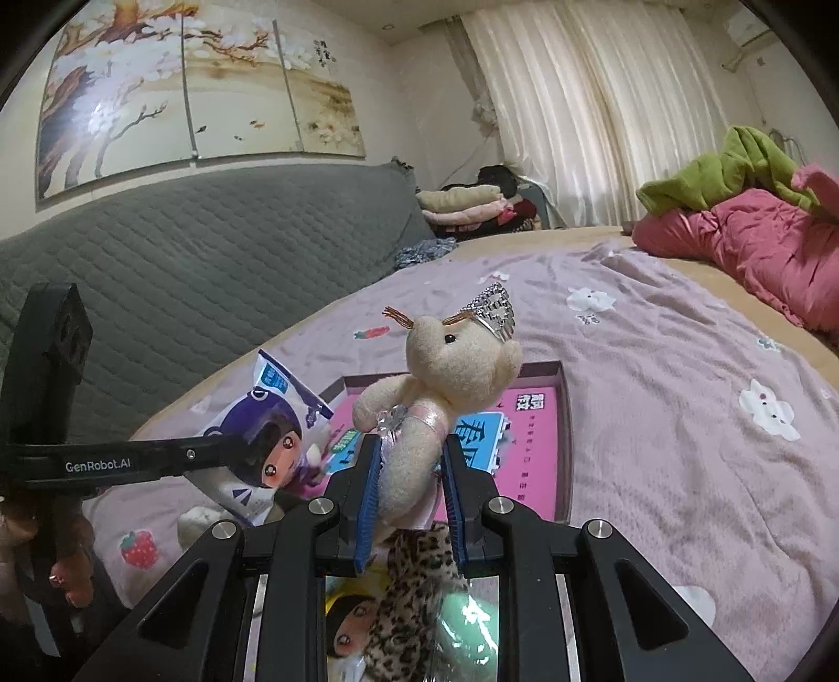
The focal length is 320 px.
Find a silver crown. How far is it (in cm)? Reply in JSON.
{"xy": [491, 309], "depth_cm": 12.3}
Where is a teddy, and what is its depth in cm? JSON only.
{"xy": [464, 358], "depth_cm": 10.9}
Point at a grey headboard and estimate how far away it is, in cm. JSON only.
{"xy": [187, 273], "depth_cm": 64.8}
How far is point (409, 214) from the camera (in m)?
1.657
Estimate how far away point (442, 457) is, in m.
0.106
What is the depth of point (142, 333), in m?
0.533
